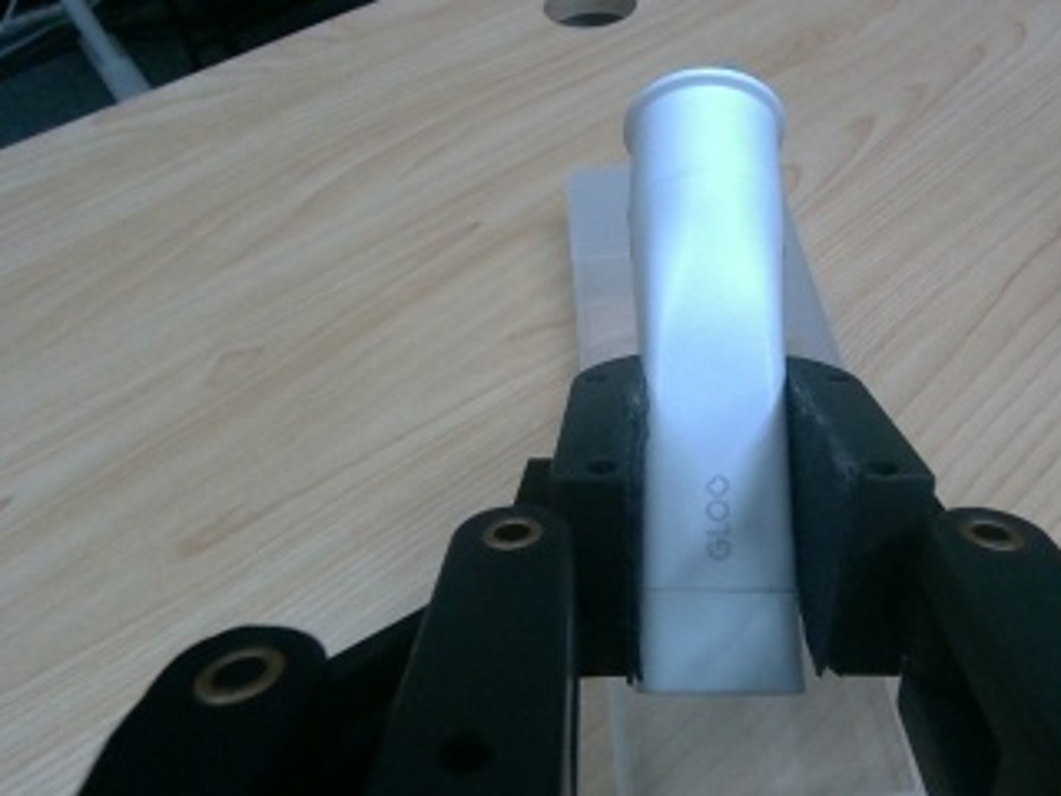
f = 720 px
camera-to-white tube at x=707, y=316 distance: 4 inches
